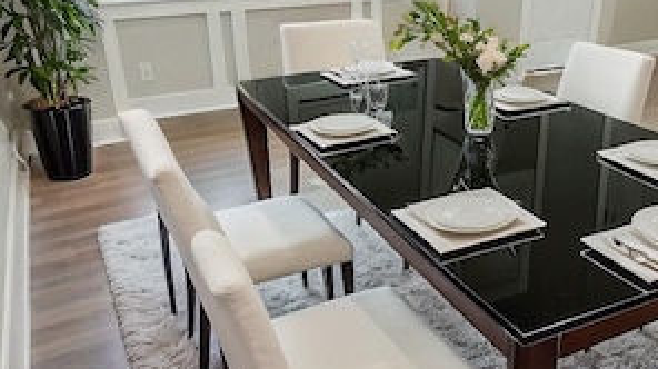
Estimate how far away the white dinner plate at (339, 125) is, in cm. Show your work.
Opposite edges: (308, 128), (379, 122)
Real size: about 20.9 cm
Size in pixels = sqrt((379 - 308)^2 + (128 - 122)^2) = 71 px
Focal length: about 580 px
Depth = focal length * real size / size in pixels = 580 * 20.9 / 71 = 170.7 cm
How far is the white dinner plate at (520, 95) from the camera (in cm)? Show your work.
Opposite edges: (495, 97), (553, 97)
Real size: about 20.2 cm
Size in pixels = 553 - 495 = 58 px
Depth = focal length * real size / size in pixels = 580 * 20.2 / 58 = 202.0 cm
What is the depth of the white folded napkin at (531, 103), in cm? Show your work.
Opposite edges: (494, 106), (569, 103)
Real size: about 25.0 cm
Size in pixels = sqrt((569 - 494)^2 + (106 - 103)^2) = 75 px
Depth = focal length * real size / size in pixels = 580 * 25.0 / 75 = 193.3 cm
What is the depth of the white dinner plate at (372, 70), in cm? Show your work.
Opposite edges: (341, 70), (402, 69)
Real size: about 23.6 cm
Size in pixels = sqrt((402 - 341)^2 + (70 - 69)^2) = 61 px
Depth = focal length * real size / size in pixels = 580 * 23.6 / 61 = 224.4 cm
